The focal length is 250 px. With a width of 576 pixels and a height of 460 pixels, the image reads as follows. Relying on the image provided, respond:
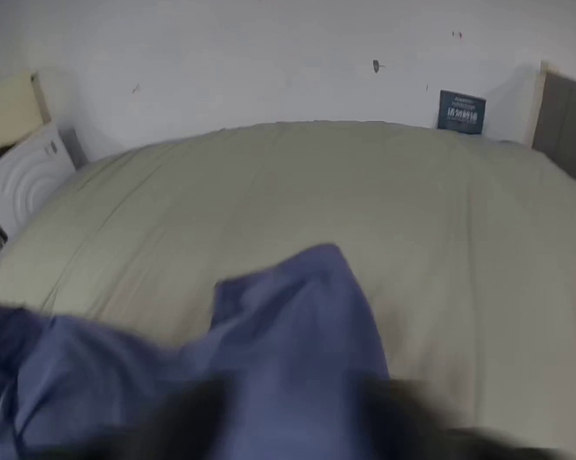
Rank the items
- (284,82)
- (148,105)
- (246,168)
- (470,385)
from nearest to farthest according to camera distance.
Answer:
1. (470,385)
2. (246,168)
3. (284,82)
4. (148,105)

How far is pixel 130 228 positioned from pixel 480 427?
20.71 inches

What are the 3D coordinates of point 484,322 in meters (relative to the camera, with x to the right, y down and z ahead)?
(0.180, 0.076, 0.167)

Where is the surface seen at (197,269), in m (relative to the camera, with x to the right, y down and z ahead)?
(-0.107, 0.045, 0.278)

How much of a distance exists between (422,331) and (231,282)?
0.627 ft

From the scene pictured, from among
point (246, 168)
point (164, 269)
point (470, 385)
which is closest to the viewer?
point (470, 385)

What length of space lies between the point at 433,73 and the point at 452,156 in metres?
0.43

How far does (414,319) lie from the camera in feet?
0.61

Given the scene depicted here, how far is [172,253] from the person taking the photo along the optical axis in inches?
12.17

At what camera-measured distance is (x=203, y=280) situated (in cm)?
26.4

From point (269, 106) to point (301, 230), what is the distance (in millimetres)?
704

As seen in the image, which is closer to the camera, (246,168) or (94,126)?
(246,168)

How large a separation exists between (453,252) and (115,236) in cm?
51.1

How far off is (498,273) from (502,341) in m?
0.08

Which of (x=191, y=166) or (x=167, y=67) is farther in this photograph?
(x=167, y=67)

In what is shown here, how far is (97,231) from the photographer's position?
405 mm

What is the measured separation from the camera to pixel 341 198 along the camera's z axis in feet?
1.13

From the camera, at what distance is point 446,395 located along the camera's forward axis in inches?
5.14

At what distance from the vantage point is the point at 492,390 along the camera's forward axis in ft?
0.39

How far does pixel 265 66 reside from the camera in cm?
74.6

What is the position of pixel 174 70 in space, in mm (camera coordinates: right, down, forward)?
(-440, -649, 797)

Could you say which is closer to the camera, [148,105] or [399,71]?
[399,71]

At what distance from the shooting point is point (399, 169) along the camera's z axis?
1.305ft
